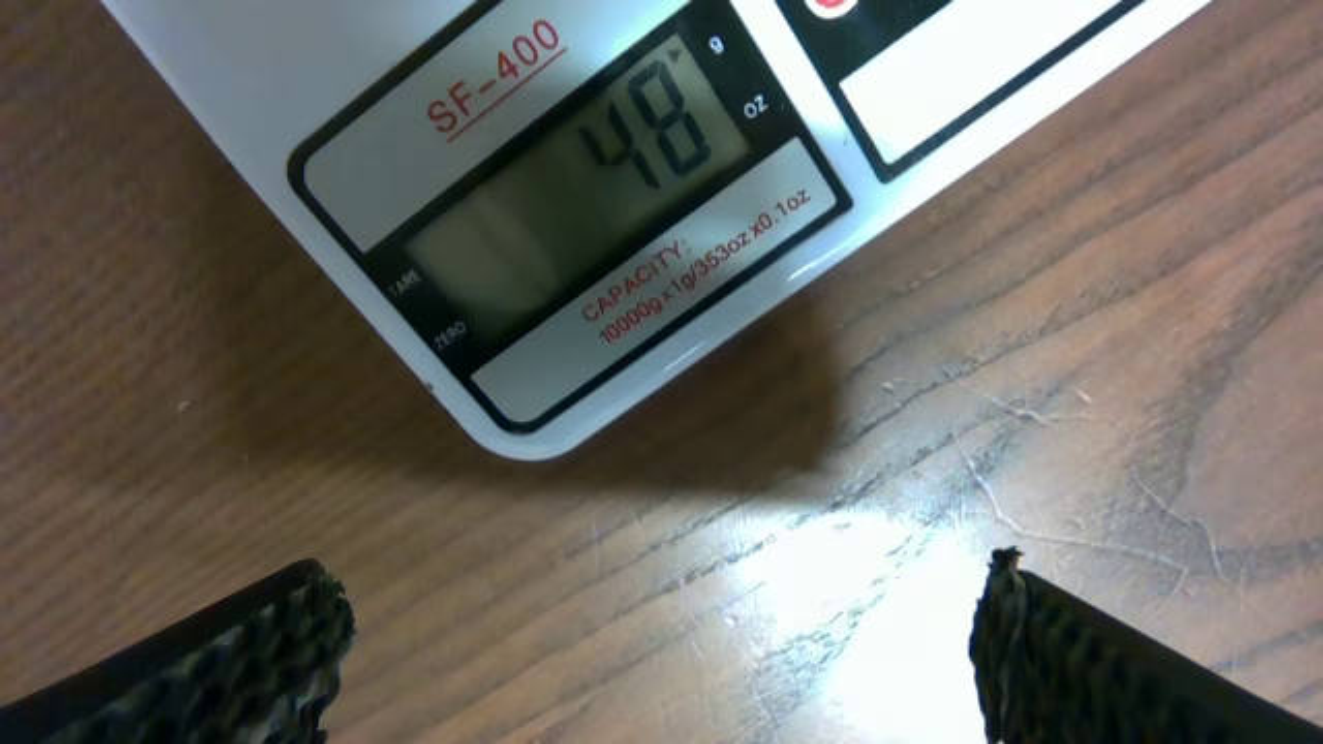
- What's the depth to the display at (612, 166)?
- Depth: 10.2 cm.
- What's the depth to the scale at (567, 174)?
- Depth: 10.2 cm.
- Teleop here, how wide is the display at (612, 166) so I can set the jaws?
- It measures about 2.0 cm.
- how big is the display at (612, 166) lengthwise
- About 5.1 cm, I think.
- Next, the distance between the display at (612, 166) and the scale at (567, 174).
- Approximately 0.7 cm.
